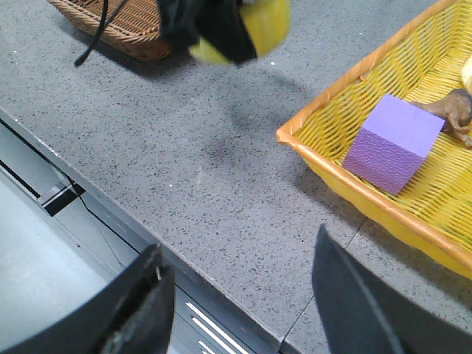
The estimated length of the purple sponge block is 81 millimeters.
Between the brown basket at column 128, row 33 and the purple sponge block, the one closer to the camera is the purple sponge block.
